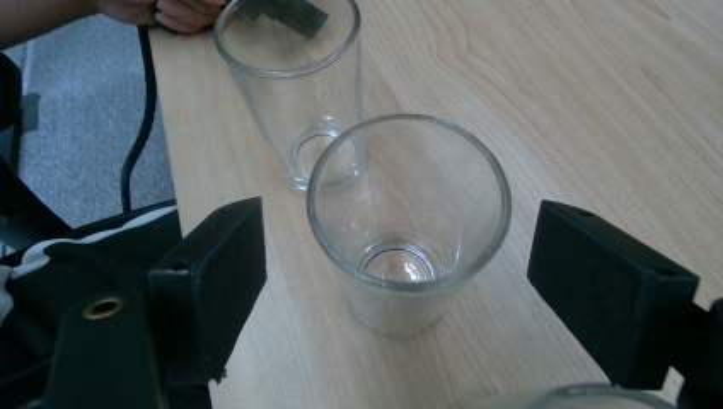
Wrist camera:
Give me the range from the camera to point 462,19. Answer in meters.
0.312 meters.
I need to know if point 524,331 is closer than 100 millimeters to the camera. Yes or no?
no
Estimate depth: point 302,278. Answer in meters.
Looks like 0.218 meters.
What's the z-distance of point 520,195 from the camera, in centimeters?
Close to 23.3 centimeters.
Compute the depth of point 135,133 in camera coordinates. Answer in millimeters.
Approximately 1057 millimeters.
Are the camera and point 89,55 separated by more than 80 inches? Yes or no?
no
